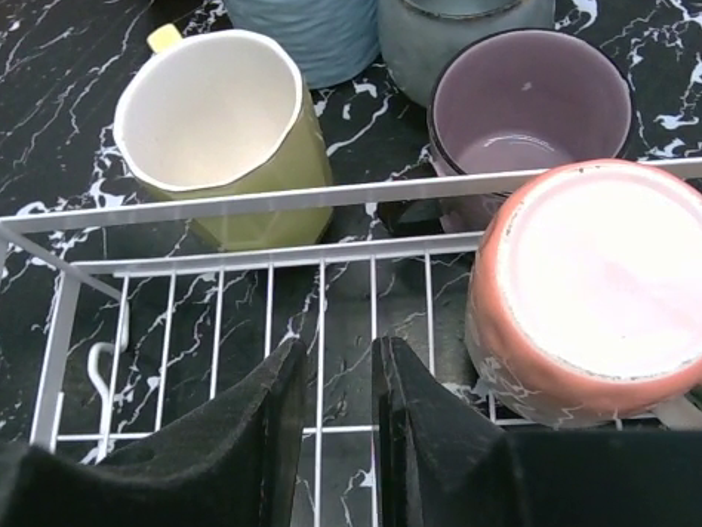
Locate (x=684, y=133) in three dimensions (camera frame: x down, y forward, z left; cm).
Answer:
(-7.5, 32.9, -19.3)

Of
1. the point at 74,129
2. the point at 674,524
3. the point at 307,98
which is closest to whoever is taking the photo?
the point at 674,524

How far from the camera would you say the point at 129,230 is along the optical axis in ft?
1.21

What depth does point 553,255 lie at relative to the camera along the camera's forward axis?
0.587ft

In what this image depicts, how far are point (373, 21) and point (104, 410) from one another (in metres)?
0.28

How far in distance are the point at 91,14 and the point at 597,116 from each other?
0.37m

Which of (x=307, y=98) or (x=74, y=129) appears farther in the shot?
(x=74, y=129)

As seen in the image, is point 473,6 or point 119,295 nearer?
point 473,6

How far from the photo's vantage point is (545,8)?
0.29 meters

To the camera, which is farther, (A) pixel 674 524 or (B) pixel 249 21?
(B) pixel 249 21

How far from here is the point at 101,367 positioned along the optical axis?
0.34 m

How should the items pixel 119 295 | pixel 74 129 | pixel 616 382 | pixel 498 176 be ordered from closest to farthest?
pixel 616 382 → pixel 498 176 → pixel 119 295 → pixel 74 129

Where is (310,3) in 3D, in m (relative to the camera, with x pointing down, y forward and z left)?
(-0.139, 0.317, 0.022)

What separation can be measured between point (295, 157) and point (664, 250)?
0.14 meters

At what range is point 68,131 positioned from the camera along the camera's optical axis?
1.321ft

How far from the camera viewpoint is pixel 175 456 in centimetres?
7.5

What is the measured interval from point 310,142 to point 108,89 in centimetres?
22.4

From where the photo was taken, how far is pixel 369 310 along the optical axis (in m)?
0.32

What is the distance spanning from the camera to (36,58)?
1.413 ft

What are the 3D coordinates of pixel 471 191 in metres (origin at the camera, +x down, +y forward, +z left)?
(-0.028, 0.232, -0.048)

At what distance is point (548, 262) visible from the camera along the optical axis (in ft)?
0.58

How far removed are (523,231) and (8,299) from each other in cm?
32.4
